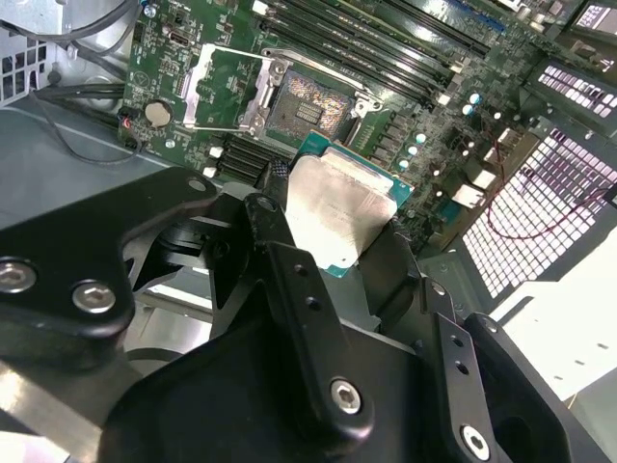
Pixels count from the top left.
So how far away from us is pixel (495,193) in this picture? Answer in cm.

31.1 cm

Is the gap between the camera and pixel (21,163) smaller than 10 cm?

no

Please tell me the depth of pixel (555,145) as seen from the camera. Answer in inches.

10.6 in

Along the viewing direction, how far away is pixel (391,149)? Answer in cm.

32.8 cm

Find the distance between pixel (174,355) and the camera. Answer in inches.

15.1 in

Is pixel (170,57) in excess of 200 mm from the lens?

yes

